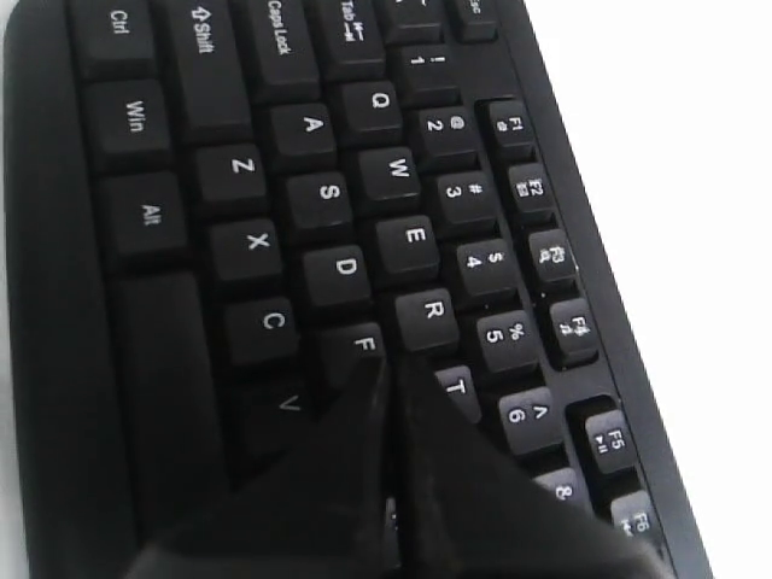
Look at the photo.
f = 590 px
approach-axis distance from the jaw tips to the keyboard at pixel (267, 193) (inches):
1.5
in-plane offset from the tool axis to the keyboard at pixel (267, 193) (inches; positive means right and down):
[-1.1, -1.6]
